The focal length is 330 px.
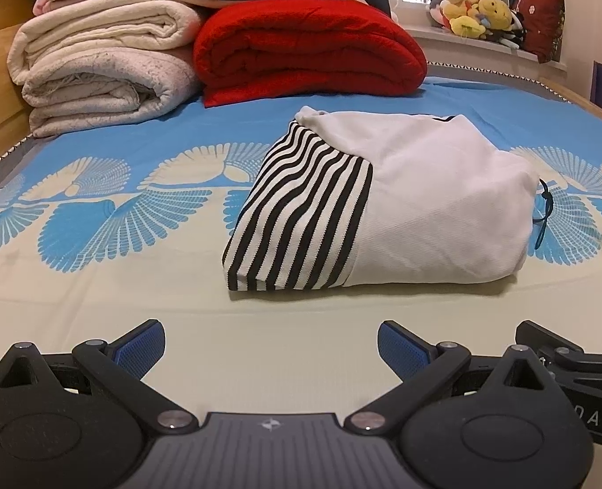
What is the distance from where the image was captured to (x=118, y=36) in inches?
25.03

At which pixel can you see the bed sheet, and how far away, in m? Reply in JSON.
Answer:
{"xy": [105, 293], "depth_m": 0.298}

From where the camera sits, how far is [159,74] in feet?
2.16

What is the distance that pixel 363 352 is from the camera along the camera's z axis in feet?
0.81

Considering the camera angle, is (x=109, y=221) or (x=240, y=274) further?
(x=109, y=221)

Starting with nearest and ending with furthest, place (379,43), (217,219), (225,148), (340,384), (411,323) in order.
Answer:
(340,384) < (411,323) < (217,219) < (225,148) < (379,43)

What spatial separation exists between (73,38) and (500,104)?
1209mm

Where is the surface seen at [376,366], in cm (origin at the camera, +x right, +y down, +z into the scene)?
(5.9, 9.3, 23.8)

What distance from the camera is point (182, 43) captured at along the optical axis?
0.69 metres

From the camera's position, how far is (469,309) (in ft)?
0.89

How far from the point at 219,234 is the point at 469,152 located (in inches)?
11.75

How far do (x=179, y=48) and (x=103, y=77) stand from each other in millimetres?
216

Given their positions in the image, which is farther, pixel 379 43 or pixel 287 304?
pixel 379 43

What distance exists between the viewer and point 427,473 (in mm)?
41

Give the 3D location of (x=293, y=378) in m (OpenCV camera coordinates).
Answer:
(-0.005, 0.101, 0.233)

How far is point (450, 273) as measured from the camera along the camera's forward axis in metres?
0.28

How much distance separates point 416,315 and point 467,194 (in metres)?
0.12

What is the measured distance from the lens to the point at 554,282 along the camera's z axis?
0.938 feet
